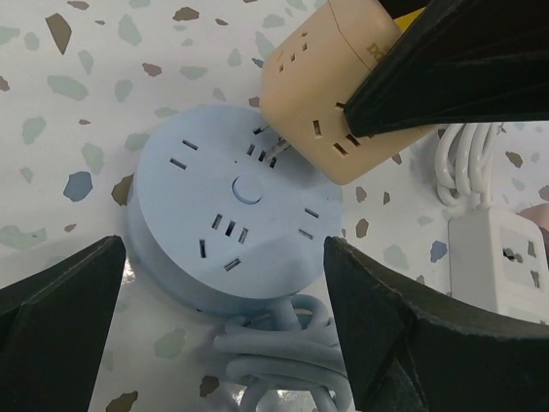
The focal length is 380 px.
Q: Relative position in the image: is the round blue socket hub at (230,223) right or left of the white power strip?
a. right
b. left
A: b. left
Q: In this wrist camera shot, should the plug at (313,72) be moved to the right or to the left to line up with the gripper?
a. right
b. left
A: b. left
Q: What vertical direction in the picture is the plug from the round blue socket hub, up or down?
a. up
b. down
A: a. up
